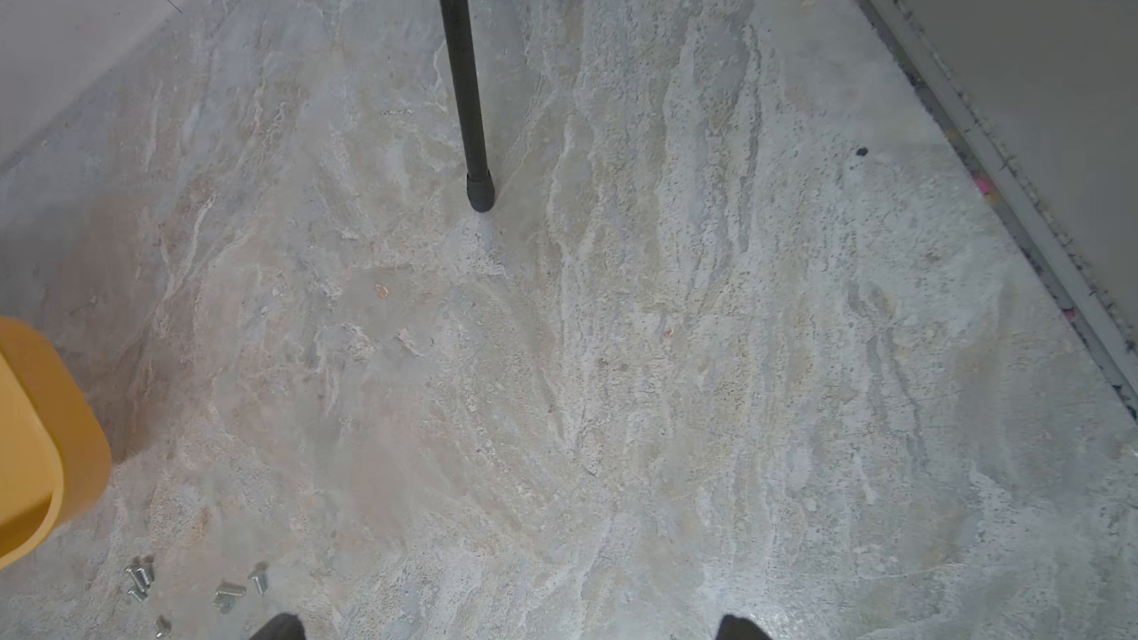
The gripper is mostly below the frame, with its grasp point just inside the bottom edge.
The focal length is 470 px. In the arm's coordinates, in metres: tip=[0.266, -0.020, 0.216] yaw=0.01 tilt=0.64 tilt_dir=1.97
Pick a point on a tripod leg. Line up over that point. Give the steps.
Tripod leg: at (457, 13)
Spot straight below the gripper: (602, 499)
Error right in the image ≈ -0.052 m
Error up in the image ≈ 0.220 m
Image right, in the arm's axes = (cos(yaw), sin(yaw)) = (cos(0.01), sin(0.01)) = (1.000, 0.010)
Image up, in the arm's axes = (-sin(yaw), cos(yaw)) = (-0.010, 1.000)
Move = error right * image right + error up * image up = -0.052 * (1.000, 0.010) + 0.220 * (-0.010, 1.000) = (-0.054, 0.219) m
New position = tip + move = (0.266, -0.020) + (-0.054, 0.219) = (0.212, 0.199) m
Distance to move = sqrt((-0.054)^2 + 0.219^2) = 0.226 m
Lined up before the move (within 0.02 m)? 0.226 >= 0.02, so no
